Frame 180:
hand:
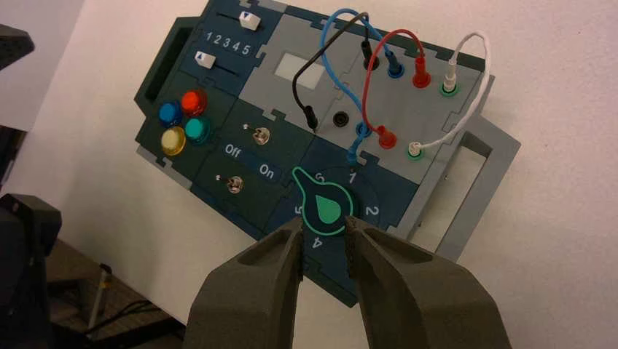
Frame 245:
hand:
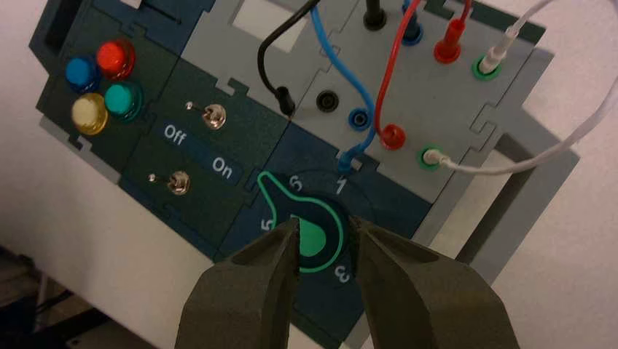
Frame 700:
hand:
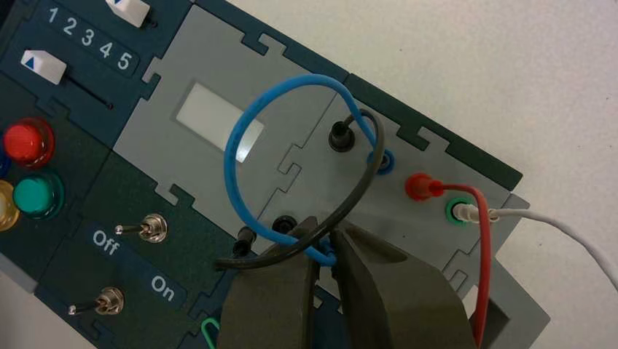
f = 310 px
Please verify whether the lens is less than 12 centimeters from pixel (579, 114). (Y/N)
N
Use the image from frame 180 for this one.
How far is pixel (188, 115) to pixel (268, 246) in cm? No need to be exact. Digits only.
28
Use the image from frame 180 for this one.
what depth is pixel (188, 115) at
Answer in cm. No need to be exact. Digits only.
34
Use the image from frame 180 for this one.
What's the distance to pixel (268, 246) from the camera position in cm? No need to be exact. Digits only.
10
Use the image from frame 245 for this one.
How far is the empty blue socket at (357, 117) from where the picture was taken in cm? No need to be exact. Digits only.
19
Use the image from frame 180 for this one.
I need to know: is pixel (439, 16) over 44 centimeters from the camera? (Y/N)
N
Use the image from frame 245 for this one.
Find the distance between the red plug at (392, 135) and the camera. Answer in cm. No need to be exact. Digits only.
17
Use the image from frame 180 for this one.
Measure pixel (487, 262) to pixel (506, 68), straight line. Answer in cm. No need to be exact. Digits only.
19
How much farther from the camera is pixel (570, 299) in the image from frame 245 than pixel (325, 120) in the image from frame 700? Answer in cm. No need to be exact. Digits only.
6
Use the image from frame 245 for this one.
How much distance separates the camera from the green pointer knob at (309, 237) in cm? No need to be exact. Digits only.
17
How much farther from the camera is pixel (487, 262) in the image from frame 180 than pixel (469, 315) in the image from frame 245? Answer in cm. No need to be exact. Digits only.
22
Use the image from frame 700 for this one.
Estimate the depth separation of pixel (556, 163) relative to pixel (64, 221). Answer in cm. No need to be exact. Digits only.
3
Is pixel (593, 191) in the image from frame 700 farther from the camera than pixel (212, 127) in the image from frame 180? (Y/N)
N
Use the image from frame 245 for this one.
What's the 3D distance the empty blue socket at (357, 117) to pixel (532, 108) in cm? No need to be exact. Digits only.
15
